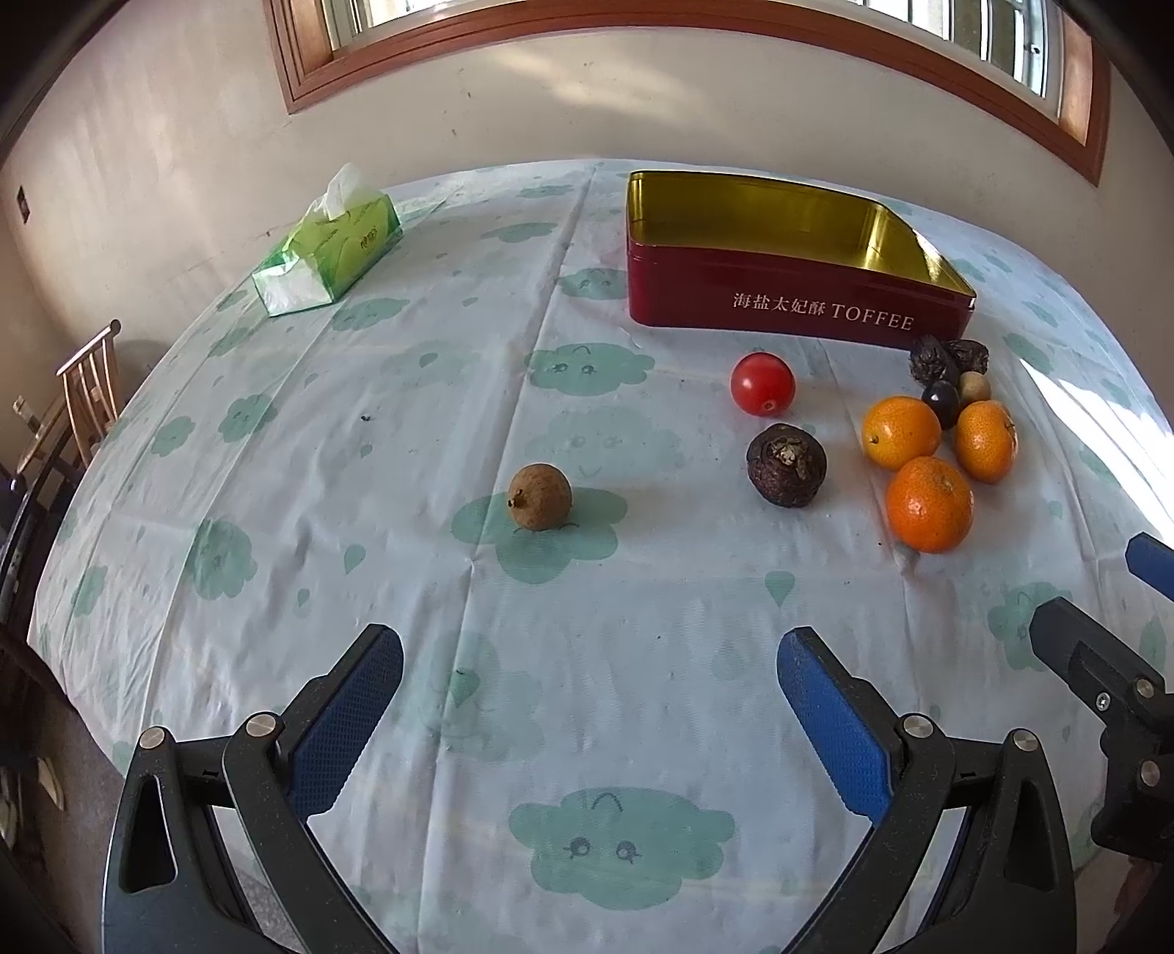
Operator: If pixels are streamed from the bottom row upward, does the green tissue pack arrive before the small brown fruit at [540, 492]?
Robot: No
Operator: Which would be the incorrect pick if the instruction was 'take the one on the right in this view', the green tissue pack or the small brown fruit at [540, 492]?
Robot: The green tissue pack
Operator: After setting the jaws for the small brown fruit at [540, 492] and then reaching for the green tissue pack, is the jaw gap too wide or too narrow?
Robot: Too narrow
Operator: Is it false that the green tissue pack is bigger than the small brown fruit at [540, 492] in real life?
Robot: No
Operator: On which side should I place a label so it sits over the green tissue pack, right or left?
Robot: Left
